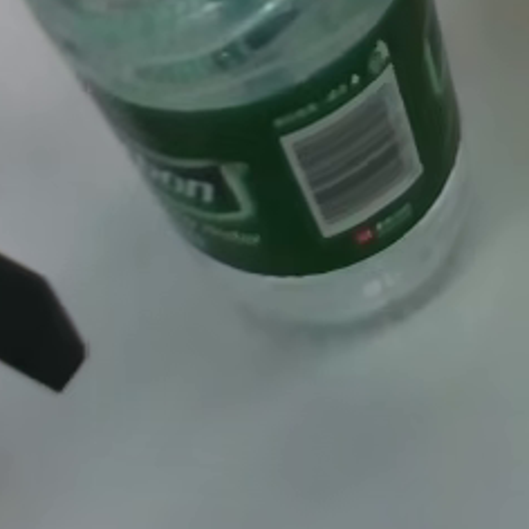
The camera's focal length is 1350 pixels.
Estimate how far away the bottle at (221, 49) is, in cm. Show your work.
Real size ≈ 5.5 cm
Edge pixels: (78, 80), (433, 5)
Size in the image = sqrt((433 - 78)^2 + (80 - 5)^2) = 363 px
Depth = focal length * real size / size in the image = 1350 * 5.5 / 363 = 20.5 cm
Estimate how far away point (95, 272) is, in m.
0.291
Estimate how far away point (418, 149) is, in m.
0.224
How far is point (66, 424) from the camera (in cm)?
27.7
